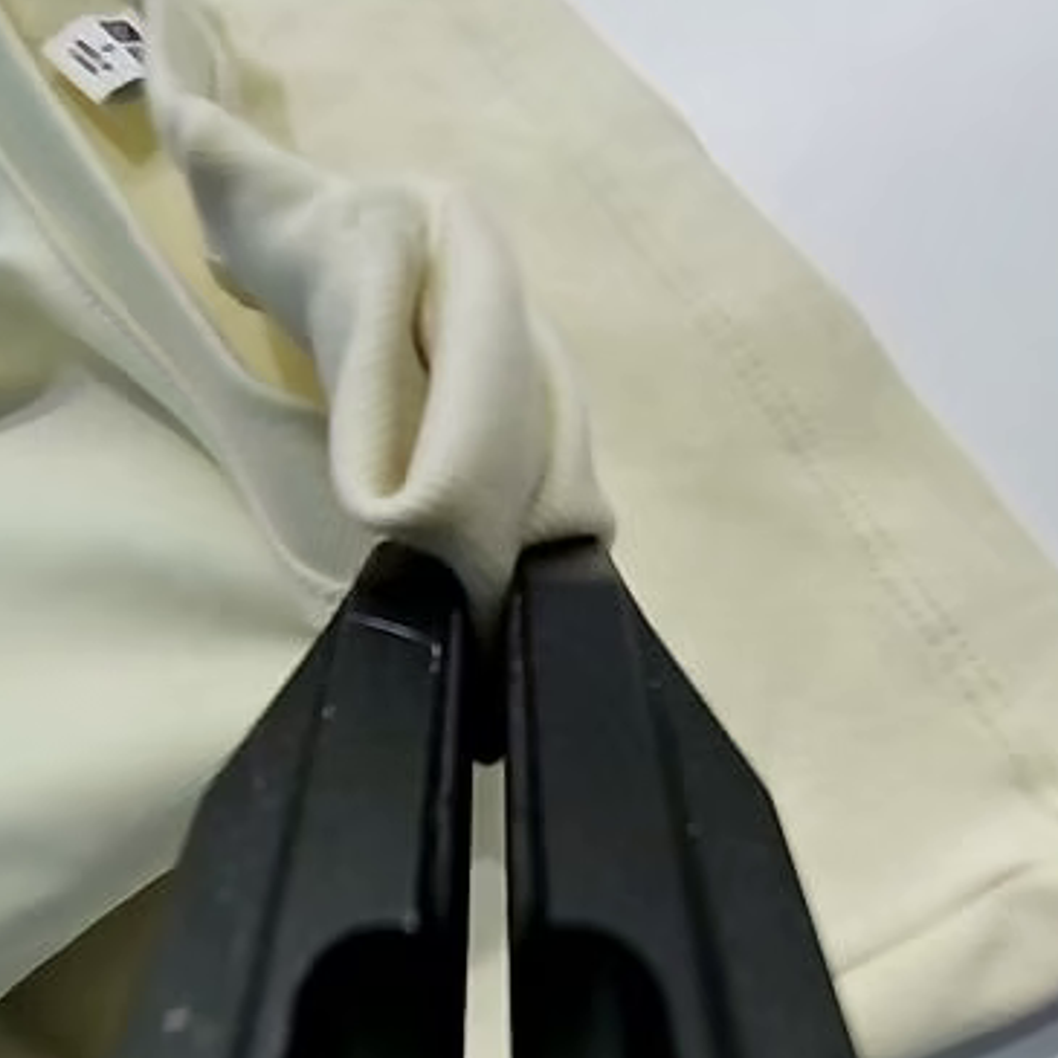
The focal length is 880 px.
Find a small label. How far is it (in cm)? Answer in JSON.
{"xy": [97, 53], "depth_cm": 17.5}
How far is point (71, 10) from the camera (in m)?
0.181
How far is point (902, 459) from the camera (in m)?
0.136
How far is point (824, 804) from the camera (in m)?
0.118
